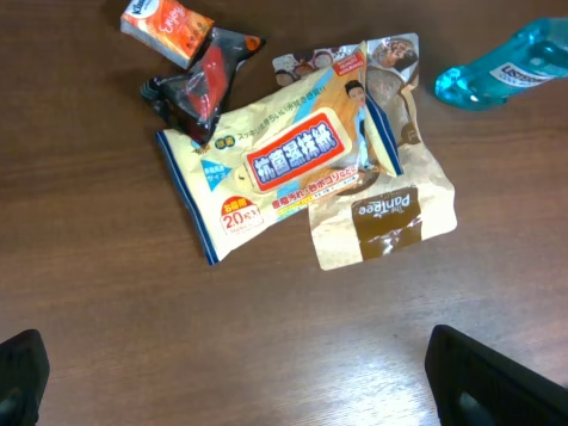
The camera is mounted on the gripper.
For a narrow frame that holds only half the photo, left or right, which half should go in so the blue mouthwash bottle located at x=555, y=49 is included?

right

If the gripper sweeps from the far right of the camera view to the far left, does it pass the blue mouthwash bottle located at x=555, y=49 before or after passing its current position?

before

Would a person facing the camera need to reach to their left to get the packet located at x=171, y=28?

no

